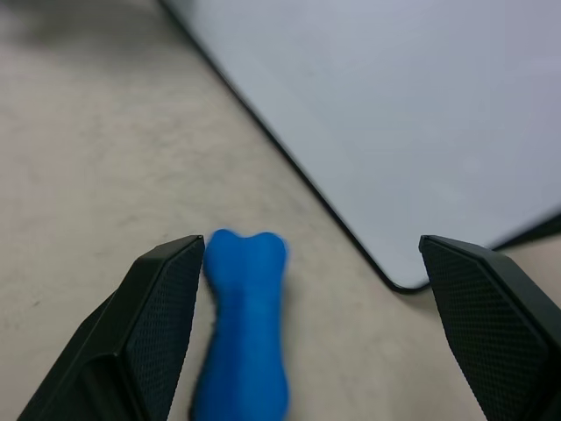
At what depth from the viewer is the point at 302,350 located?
178 millimetres

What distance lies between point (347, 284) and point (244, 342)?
8.8cm

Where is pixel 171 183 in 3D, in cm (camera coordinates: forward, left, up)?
(20.4, 6.2, 1.6)

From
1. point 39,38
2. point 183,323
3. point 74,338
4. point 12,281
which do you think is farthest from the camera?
point 39,38

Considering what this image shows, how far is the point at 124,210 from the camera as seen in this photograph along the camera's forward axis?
0.599 ft

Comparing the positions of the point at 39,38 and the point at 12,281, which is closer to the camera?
the point at 12,281

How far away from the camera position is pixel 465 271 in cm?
7.9

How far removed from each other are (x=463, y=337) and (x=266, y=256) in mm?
107

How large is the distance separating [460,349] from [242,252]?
114 mm

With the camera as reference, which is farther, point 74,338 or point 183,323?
point 183,323

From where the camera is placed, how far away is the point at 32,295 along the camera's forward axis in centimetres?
14.2

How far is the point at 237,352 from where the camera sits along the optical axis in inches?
5.82

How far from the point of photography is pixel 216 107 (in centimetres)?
24.9

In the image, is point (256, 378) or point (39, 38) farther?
point (39, 38)

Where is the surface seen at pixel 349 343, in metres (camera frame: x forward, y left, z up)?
(0.192, -0.041, -0.074)

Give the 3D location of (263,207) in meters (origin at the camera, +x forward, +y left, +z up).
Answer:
(0.221, 0.008, 0.002)

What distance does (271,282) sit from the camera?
0.553 ft

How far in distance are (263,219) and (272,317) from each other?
7.1 cm

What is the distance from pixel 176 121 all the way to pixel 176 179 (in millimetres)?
47

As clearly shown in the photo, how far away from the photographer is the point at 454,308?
8.4 centimetres

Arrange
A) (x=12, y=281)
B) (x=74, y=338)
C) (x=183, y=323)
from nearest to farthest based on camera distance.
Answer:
(x=74, y=338)
(x=183, y=323)
(x=12, y=281)

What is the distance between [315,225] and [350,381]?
9.4 cm

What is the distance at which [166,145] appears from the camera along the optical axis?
217 mm
